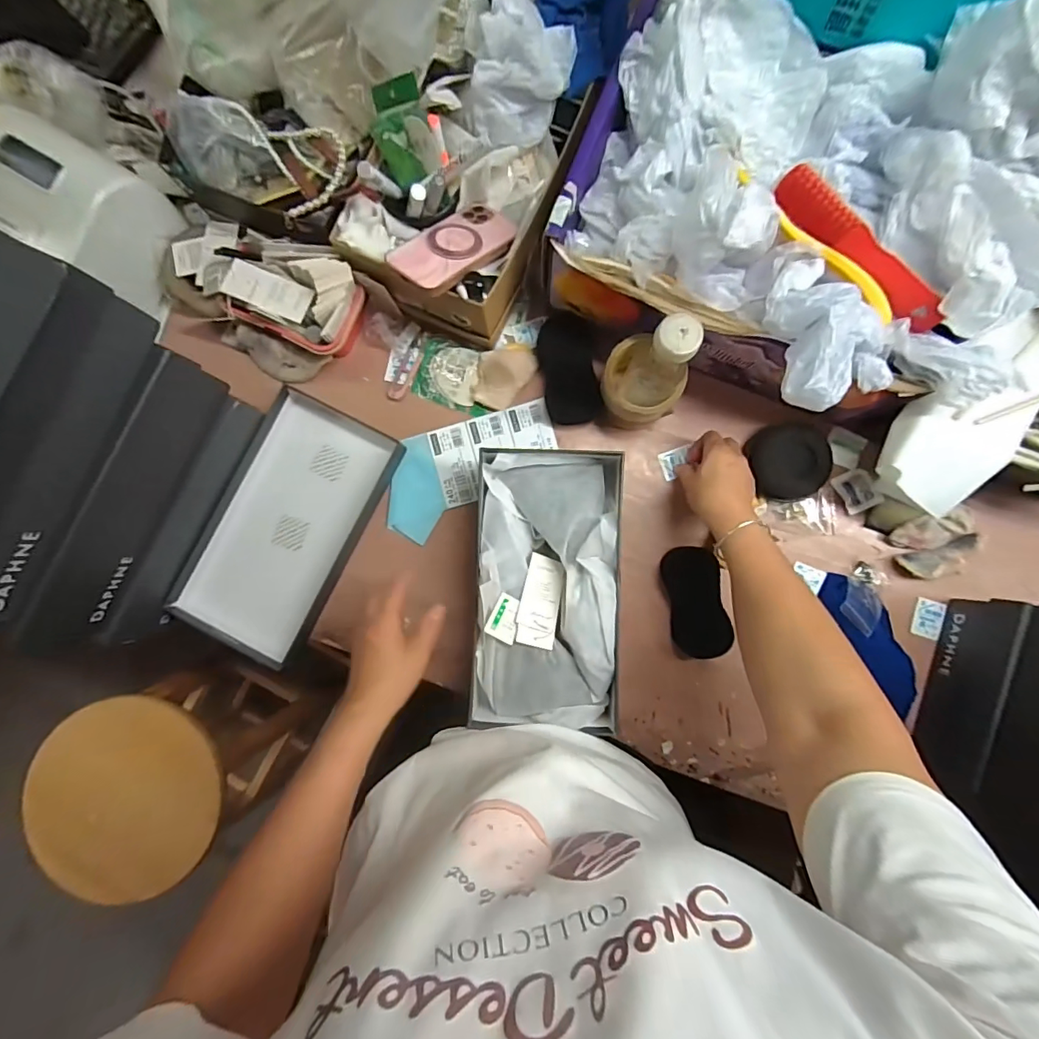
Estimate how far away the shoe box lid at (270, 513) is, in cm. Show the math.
Edge pixels: (344, 415), (222, 644)
True size across the line of sight: about 32.0 cm
Size in the image = sqrt((344 - 222)^2 + (644 - 415)^2) = 259 px
Focal length: about 490 px
Depth = focal length * true size / size in the image = 490 * 32.0 / 259 = 60.5 cm
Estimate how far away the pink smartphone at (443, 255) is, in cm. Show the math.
Edge pixels: (403, 278), (506, 218)
True size across the line of sight: about 12.7 cm
Size in the image = sqrt((506 - 403)^2 + (278 - 218)^2) = 119 px
Depth = focal length * true size / size in the image = 490 * 12.7 / 119 = 52.3 cm
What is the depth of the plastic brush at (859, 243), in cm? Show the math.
Edge pixels: (781, 176), (932, 330)
True size across the line of sight: about 19.6 cm
Size in the image = sqrt((932 - 781)^2 + (330 - 176)^2) = 216 px
Depth = focal length * true size / size in the image = 490 * 19.6 / 216 = 44.5 cm
